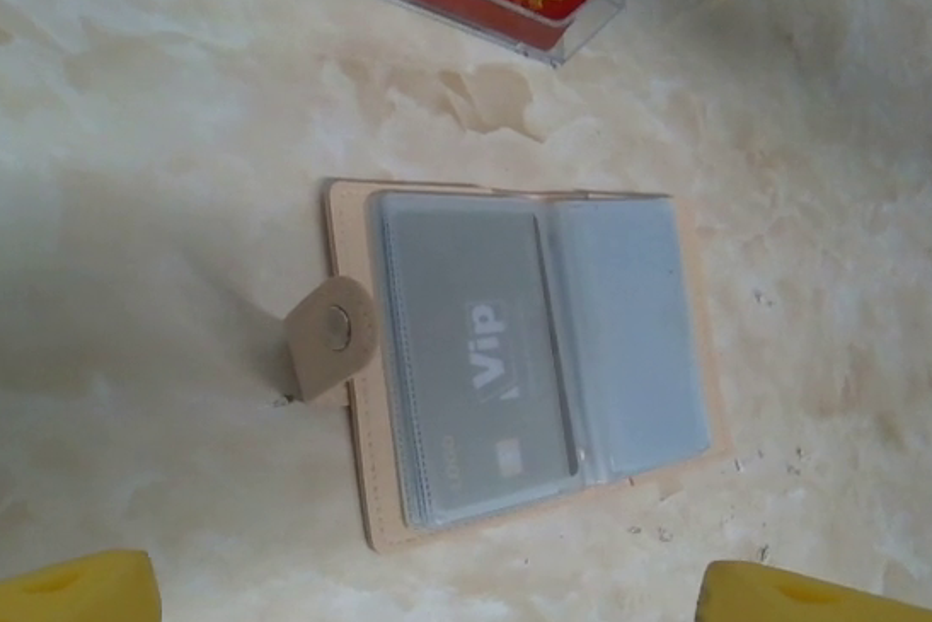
Operator: If you measured the pale grey credit card at pixel (486, 449) with a tape, what would you get along its longest side in centimeters? Roughly is fine. Write numbers in words.
Robot: Ten centimetres.
